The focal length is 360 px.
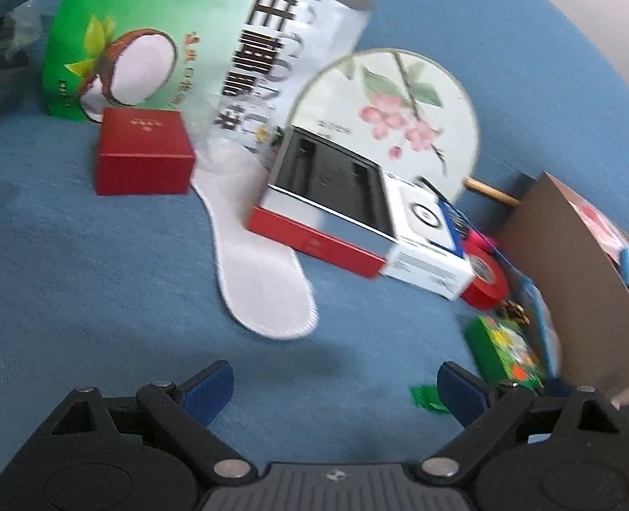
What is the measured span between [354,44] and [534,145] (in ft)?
0.78

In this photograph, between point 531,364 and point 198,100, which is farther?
point 198,100

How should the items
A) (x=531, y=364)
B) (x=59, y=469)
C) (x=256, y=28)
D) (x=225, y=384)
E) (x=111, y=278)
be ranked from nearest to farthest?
(x=59, y=469), (x=225, y=384), (x=111, y=278), (x=531, y=364), (x=256, y=28)

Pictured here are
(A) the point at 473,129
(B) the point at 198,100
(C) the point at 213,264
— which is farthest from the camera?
(A) the point at 473,129

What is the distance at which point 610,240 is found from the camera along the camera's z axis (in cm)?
26.1

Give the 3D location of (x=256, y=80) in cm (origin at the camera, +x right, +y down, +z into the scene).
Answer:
(-5.5, -16.1, 29.3)

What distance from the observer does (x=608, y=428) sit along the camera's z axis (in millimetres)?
56

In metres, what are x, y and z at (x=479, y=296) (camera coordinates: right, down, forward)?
(0.142, 0.034, 0.280)

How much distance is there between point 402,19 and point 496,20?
0.370 ft

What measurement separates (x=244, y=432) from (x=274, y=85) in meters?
0.28

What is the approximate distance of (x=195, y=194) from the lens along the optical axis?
242 mm

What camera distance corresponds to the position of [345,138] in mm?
331

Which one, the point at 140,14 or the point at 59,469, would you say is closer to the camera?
the point at 59,469

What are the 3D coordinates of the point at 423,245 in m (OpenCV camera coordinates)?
(0.080, -0.008, 0.250)

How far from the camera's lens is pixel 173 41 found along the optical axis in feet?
0.82

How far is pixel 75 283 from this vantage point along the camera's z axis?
151 millimetres

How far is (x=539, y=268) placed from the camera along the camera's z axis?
305mm

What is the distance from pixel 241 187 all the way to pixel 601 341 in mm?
312

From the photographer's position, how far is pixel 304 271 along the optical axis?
22.9 centimetres

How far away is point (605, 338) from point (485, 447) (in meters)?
0.24

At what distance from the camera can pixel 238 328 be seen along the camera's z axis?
0.18m

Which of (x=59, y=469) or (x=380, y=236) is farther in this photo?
(x=380, y=236)

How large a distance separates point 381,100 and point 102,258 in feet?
0.90
